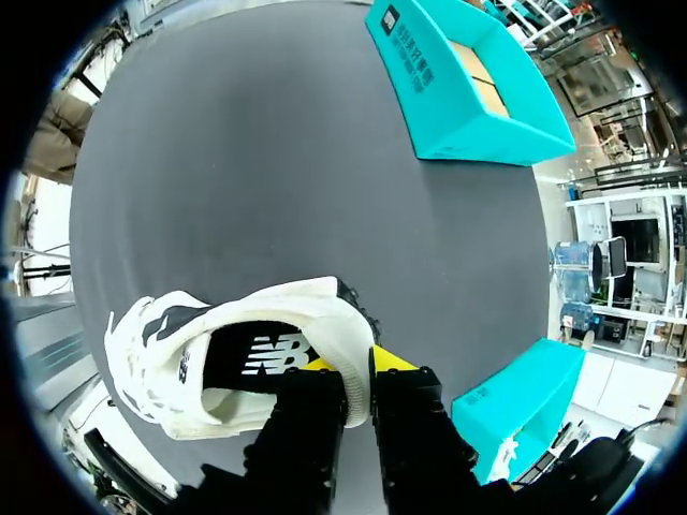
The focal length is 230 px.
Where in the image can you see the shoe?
[248, 344]

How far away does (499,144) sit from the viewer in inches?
9.24

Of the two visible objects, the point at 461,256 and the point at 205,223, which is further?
the point at 461,256

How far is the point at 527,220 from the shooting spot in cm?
35.8

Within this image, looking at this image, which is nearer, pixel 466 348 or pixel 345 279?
pixel 345 279

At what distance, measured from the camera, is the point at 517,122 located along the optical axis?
0.556 feet

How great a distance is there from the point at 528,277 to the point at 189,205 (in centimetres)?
58.0

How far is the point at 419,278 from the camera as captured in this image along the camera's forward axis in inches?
11.60

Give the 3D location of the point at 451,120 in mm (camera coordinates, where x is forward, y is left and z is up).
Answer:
(200, -102, 161)

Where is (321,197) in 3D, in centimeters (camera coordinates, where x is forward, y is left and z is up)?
(25.7, 4.6, 7.9)

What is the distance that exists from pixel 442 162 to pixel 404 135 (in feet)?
0.23

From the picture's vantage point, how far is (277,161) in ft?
0.79

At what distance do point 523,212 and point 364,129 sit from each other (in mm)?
338

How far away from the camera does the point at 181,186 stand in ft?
0.68

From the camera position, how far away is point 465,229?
312mm

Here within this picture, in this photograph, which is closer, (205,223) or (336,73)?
(205,223)

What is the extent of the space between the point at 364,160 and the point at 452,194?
0.14 metres

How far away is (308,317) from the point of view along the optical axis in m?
0.10
